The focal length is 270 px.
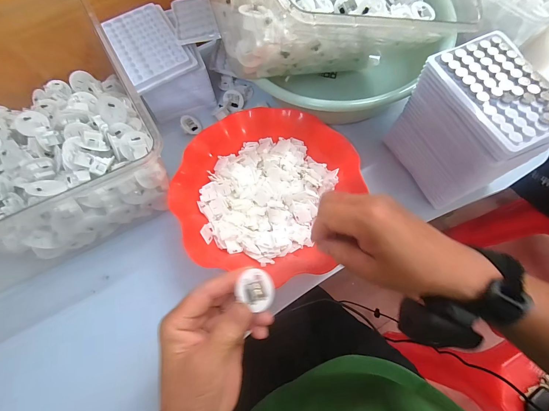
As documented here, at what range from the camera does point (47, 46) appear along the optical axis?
0.412 metres

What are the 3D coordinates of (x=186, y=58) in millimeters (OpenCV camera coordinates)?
(-118, -197, 372)

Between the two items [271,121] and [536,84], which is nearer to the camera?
[536,84]

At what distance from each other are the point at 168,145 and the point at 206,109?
8.8cm

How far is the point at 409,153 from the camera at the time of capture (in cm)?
37.1

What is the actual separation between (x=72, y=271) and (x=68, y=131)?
0.564 ft

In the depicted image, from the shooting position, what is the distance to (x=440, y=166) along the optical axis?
331 mm

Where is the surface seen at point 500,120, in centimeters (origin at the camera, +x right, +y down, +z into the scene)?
(21.5, -8.1, 25.7)

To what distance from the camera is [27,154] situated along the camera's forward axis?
1.048ft

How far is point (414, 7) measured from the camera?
36.0cm

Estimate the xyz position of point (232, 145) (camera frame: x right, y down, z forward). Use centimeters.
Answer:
(-5.8, -8.3, 38.0)

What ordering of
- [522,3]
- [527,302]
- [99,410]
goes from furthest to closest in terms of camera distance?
[522,3] → [99,410] → [527,302]

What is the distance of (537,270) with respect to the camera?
42.50 inches

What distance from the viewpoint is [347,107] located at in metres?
0.344

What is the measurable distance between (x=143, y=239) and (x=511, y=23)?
0.608 metres

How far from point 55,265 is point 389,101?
0.464m

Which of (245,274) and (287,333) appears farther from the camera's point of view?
(287,333)

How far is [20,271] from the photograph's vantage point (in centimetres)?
34.7

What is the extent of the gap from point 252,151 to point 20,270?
0.327 metres

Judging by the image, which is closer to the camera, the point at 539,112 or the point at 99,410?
the point at 539,112

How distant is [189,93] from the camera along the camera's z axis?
0.422 meters

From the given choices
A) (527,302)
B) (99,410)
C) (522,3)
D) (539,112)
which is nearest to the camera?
(527,302)

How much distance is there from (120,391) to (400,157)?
0.462 metres
